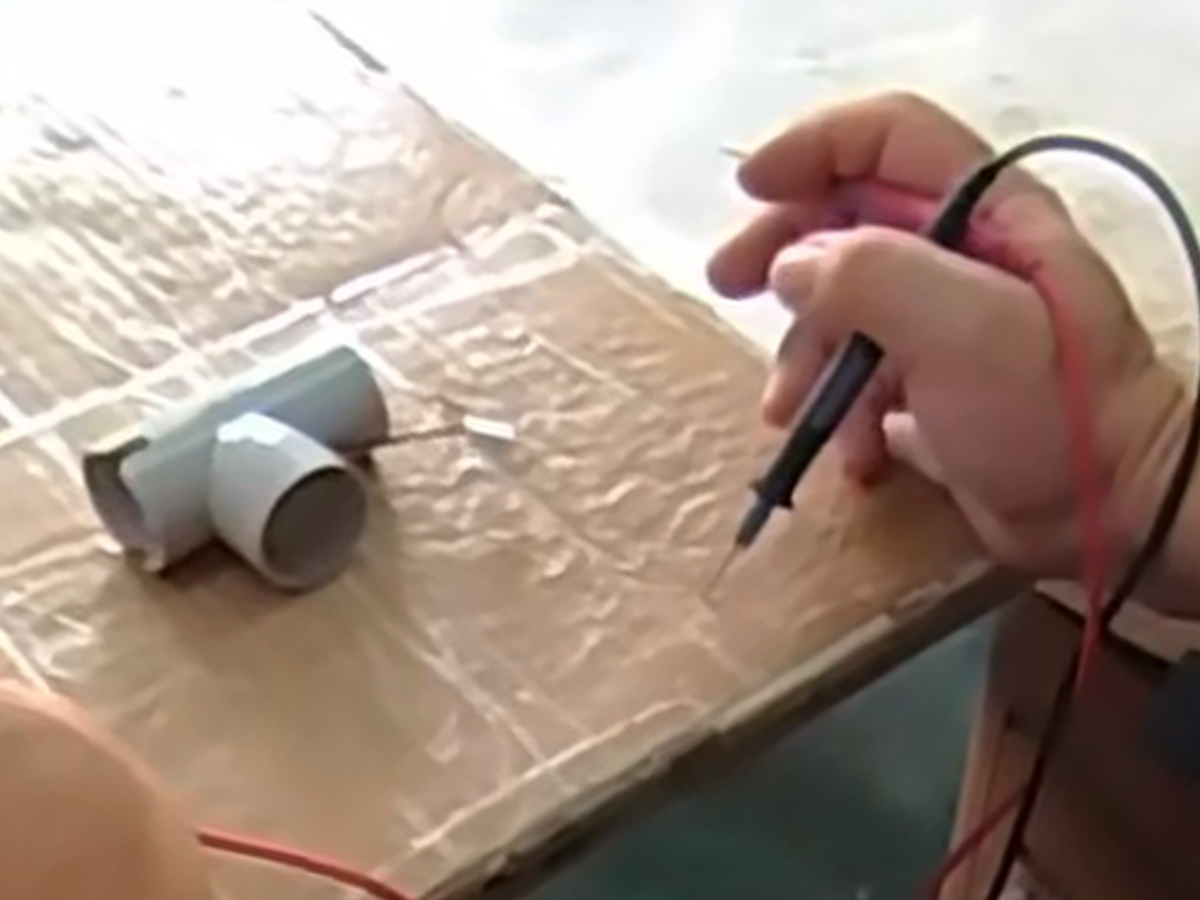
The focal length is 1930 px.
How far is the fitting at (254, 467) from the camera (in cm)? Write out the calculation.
Edge pixels: (90, 450), (374, 448)
Physical size ≈ 7.3 cm
Apparent size = √((374 - 90)² + (450 - 448)²) = 284 px
Distance = focal length · physical size / apparent size = 1930 · 7.3 / 284 = 49.6 cm
